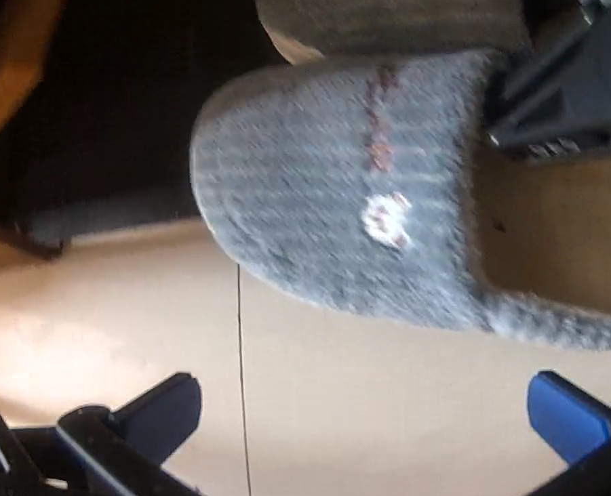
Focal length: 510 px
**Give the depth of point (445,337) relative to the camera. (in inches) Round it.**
14 inches

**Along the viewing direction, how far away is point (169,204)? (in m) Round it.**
0.43 metres

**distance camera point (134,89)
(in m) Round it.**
0.48 metres

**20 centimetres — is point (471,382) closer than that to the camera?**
no

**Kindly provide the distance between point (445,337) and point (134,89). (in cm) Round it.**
38 centimetres

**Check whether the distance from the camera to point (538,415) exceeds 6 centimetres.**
yes

